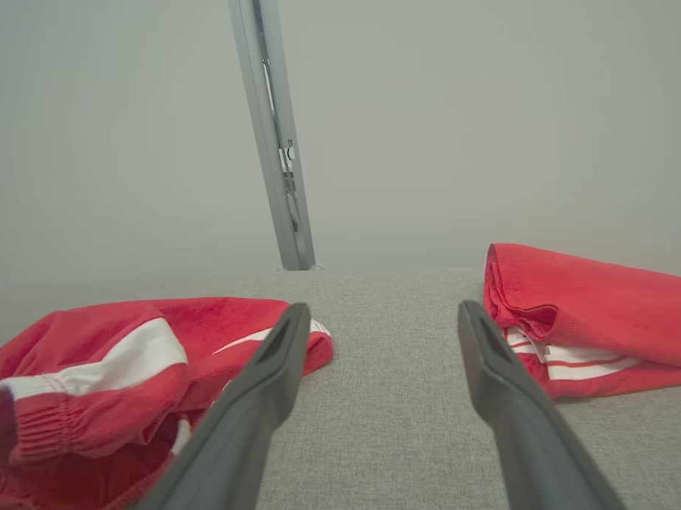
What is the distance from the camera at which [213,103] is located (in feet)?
2.295

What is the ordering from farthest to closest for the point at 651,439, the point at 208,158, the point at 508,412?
the point at 208,158 > the point at 651,439 > the point at 508,412

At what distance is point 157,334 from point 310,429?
10.9 centimetres

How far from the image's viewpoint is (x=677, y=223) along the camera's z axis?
0.611 meters

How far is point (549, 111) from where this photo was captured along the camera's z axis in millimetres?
598

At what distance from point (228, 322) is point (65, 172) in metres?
0.707

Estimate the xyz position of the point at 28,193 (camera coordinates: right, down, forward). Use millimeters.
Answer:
(-654, -128, 829)

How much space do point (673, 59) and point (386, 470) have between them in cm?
73.6

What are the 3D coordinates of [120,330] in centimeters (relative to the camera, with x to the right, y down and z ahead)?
(-11.6, 4.0, 20.2)

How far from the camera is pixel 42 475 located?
174 millimetres

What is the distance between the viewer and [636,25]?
0.526 meters

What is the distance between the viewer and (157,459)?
7.88 inches

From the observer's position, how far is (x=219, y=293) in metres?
0.439

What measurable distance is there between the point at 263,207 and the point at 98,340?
0.582 metres

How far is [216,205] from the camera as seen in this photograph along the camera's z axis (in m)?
0.773

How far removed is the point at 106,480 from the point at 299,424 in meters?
0.104

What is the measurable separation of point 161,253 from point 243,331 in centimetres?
62.2

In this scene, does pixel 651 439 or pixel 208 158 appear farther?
pixel 208 158

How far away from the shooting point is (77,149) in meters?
0.773

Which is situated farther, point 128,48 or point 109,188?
point 109,188

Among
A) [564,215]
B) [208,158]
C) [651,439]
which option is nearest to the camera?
[651,439]

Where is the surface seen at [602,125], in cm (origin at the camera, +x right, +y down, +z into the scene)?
(44.0, -22.1, 58.5)

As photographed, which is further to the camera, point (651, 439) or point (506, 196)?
point (506, 196)
